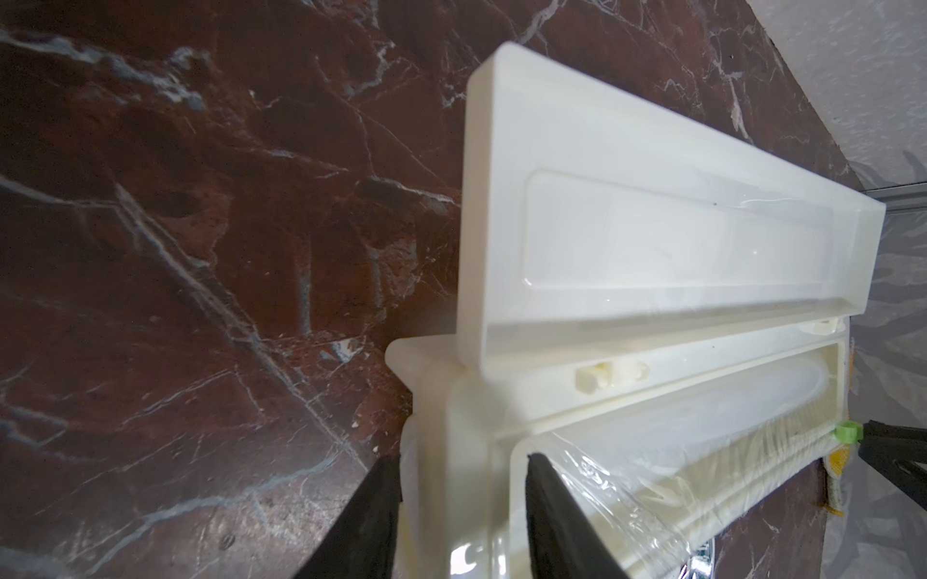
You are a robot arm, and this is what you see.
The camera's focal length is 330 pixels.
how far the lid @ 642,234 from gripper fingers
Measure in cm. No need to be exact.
9

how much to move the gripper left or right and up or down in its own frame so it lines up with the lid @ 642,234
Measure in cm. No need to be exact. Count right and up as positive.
[6, 5]

